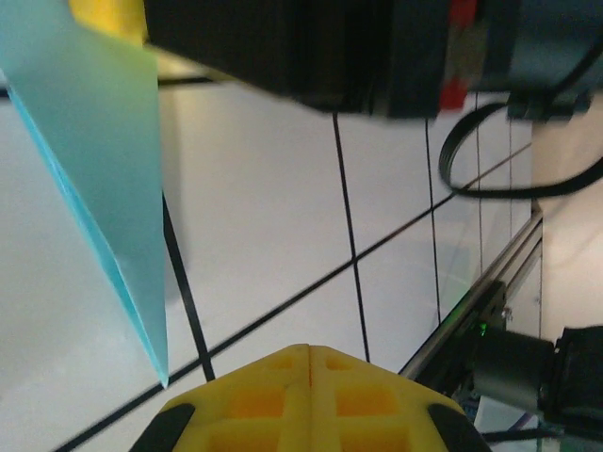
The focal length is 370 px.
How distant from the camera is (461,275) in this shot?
1.095 ft

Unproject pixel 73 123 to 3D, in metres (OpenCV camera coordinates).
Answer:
(-0.065, -0.030, 0.106)

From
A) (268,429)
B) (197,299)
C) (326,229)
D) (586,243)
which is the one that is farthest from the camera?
(586,243)

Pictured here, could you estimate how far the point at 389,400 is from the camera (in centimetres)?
6.8

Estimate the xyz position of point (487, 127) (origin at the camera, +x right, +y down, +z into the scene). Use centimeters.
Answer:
(17.9, -9.6, 35.2)

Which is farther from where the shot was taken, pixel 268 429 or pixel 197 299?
pixel 197 299

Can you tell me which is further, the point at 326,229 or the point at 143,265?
the point at 326,229

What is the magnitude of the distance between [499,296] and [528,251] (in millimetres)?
151

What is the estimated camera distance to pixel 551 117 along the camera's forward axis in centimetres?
10.1

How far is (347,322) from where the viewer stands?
0.212 meters

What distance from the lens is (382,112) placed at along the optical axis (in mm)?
67

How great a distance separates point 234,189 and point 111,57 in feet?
0.196

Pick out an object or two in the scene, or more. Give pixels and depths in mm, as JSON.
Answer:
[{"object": "paper", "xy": [104, 141], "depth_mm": 112}]

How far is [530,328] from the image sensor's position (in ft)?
1.836

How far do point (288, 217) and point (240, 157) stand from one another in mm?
37

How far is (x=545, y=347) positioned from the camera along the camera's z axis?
30.0cm

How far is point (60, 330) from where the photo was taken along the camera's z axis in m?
0.108

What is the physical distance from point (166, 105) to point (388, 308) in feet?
0.602
